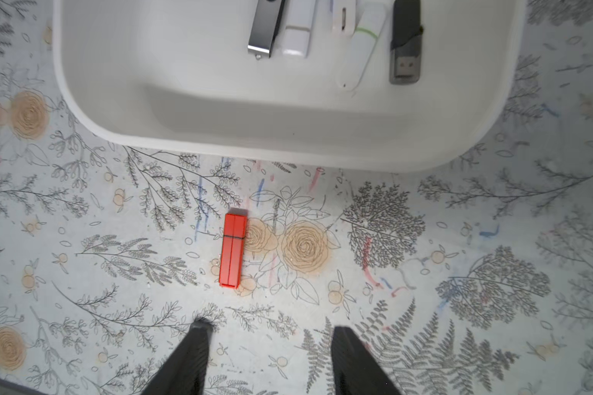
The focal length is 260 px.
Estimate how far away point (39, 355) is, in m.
0.237
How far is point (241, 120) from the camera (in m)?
0.202
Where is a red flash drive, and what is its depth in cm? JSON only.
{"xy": [231, 260], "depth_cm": 20.4}
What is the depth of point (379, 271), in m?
0.199
